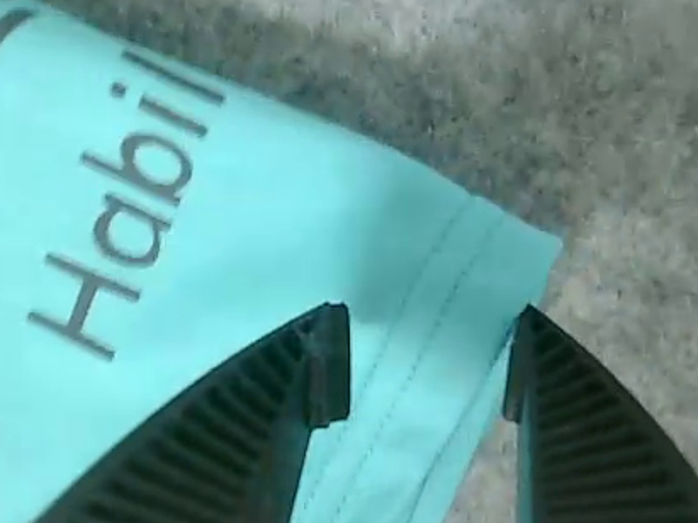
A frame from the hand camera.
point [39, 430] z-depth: 154 millimetres.
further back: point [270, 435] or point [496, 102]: Point [496, 102].
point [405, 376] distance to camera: 143 millimetres.
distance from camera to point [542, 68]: 146 millimetres.
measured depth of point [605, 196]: 155 millimetres.
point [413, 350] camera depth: 142 millimetres.
